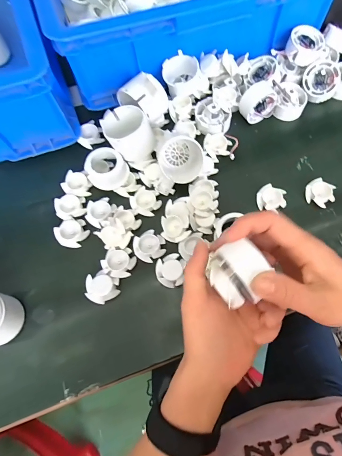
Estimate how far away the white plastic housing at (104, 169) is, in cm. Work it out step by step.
Edges: (84, 168), (129, 168)
Physical span ≈ 6.2 cm
Span in the image = 129 - 84 = 45 px
Focal length ≈ 280 px
Depth = focal length · physical span / span in the image = 280 · 6.2 / 45 = 38.6 cm
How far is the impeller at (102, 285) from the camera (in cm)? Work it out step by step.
Edges: (84, 293), (119, 293)
Physical span ≈ 4.4 cm
Span in the image = 119 - 84 = 35 px
Depth = focal length · physical span / span in the image = 280 · 4.4 / 35 = 35.2 cm
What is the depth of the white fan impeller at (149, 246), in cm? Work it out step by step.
Edges: (133, 249), (166, 249)
Physical span ≈ 4.3 cm
Span in the image = 166 - 133 = 33 px
Depth = focal length · physical span / span in the image = 280 · 4.3 / 33 = 36.5 cm
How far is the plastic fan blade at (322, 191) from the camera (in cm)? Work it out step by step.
Edges: (320, 177), (320, 208)
Physical span ≈ 4.4 cm
Span in the image = 208 - 177 = 31 px
Depth = focal length · physical span / span in the image = 280 · 4.4 / 31 = 39.7 cm
